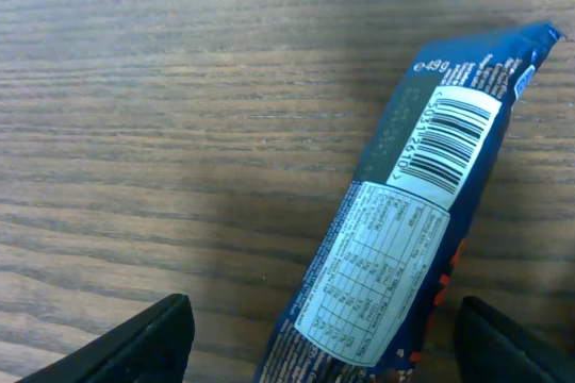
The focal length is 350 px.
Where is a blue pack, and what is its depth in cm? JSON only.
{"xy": [347, 335], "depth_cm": 7.8}
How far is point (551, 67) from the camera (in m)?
0.111
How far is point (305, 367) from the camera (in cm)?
8.0
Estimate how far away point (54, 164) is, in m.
0.134
